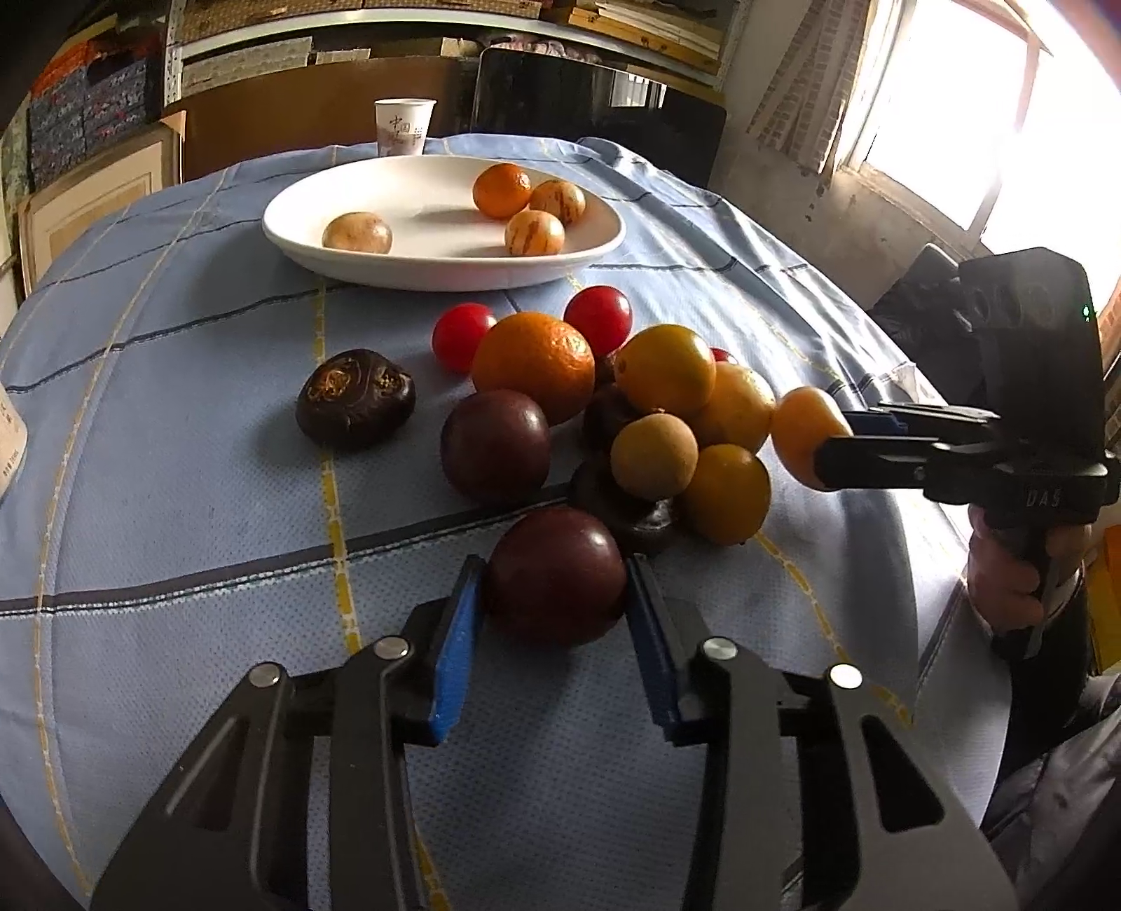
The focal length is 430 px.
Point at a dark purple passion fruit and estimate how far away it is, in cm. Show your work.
Location: (556, 575)
Endpoints: (487, 568), (627, 582)
Apparent span = sqrt((627 - 487)^2 + (582 - 568)^2) = 141 px
Real span: about 3.7 cm
Distance from the camera = focal length * real span / apparent span = 430 * 3.7 / 141 = 11.3 cm
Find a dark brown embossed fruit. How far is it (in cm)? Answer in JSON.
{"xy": [353, 396], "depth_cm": 14.5}
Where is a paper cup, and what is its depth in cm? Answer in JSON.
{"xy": [402, 127], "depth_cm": 35.6}
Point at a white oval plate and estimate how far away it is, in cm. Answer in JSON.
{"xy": [363, 260], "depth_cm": 17.4}
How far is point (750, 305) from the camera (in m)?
0.32
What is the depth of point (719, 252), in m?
0.36
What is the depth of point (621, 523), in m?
0.13
